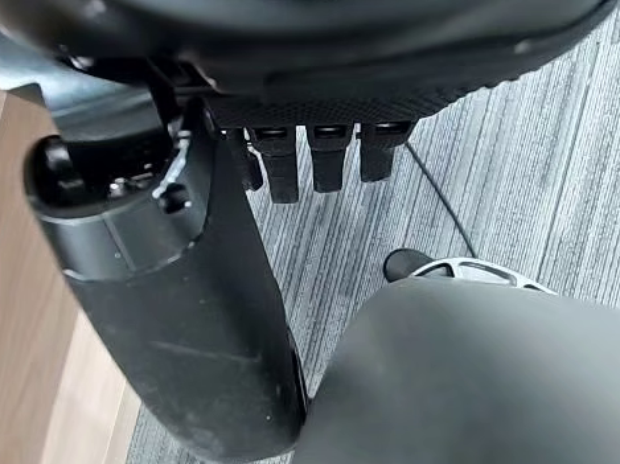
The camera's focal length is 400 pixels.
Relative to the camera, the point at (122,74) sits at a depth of 60 mm.
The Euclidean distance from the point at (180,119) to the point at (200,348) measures 44 mm.
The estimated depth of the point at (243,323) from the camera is 80 mm.
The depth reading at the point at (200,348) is 79 mm.
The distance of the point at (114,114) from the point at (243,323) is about 45 mm.
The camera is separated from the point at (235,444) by 93 mm.
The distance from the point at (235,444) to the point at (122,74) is 82 mm.
